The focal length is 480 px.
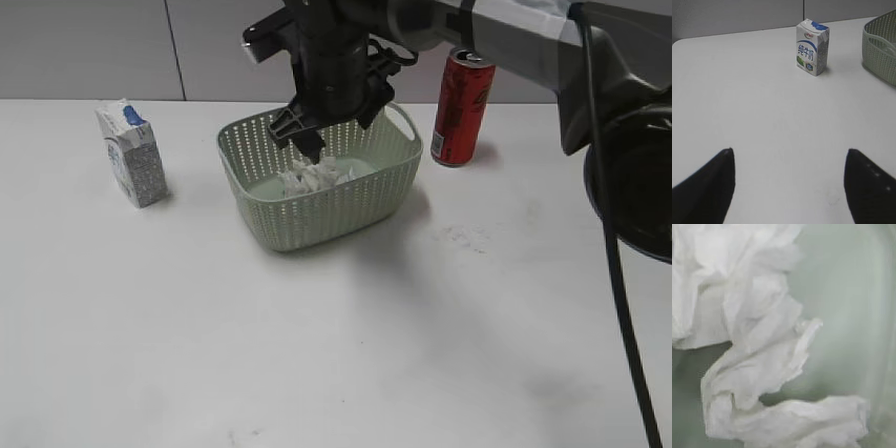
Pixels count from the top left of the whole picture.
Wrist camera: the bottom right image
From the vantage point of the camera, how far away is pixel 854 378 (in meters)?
0.230

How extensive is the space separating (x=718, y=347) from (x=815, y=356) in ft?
0.149

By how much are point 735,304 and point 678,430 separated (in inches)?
2.53

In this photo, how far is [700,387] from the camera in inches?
8.36

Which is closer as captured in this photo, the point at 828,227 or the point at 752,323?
the point at 752,323

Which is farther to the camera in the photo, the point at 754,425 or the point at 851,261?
the point at 851,261

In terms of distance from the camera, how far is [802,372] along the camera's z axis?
0.225m

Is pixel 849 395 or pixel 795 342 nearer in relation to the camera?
pixel 795 342

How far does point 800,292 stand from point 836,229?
0.109 feet

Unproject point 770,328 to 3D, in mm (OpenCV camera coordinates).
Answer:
(-6, -3, 201)

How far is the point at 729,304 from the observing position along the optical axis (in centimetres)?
18.7

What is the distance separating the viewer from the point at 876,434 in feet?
0.772

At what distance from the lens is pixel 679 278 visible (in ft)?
0.606

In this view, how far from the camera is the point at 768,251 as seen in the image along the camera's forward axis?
191 millimetres

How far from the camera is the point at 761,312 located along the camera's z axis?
19.7 cm

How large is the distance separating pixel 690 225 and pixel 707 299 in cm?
3.0

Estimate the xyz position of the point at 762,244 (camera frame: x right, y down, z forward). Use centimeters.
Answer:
(-0.9, -3.6, 19.0)
